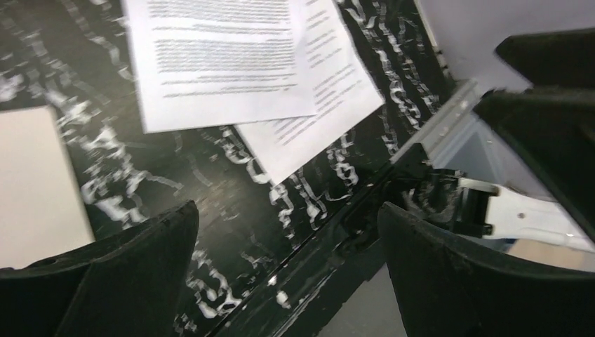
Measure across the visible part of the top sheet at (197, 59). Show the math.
Physical size ≈ 20.2 cm
Edges: (134, 66), (304, 48)
Size in pixels = √((304 − 134)² + (66 − 48)²) = 171 px
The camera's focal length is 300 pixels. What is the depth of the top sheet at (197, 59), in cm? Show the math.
Depth = focal length × physical size / size in pixels = 300 × 20.2 / 171 = 35.4 cm
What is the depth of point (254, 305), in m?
0.382
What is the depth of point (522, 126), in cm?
12.7
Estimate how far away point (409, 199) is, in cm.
41.0
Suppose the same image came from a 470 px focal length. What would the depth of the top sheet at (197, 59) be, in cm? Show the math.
Depth = focal length × physical size / size in pixels = 470 × 20.2 / 171 = 55.5 cm
